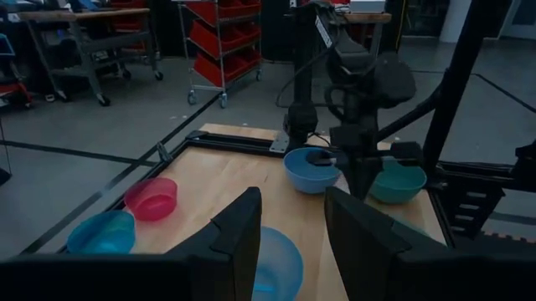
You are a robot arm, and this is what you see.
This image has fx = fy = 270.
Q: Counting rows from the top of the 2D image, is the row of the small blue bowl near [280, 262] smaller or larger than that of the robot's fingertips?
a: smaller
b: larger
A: b
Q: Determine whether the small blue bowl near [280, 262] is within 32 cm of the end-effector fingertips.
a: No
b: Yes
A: a
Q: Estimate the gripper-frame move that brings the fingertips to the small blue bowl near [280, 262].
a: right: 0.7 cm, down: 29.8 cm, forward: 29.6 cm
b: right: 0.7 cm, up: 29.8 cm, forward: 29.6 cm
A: a
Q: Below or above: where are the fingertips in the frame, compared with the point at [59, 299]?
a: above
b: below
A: a
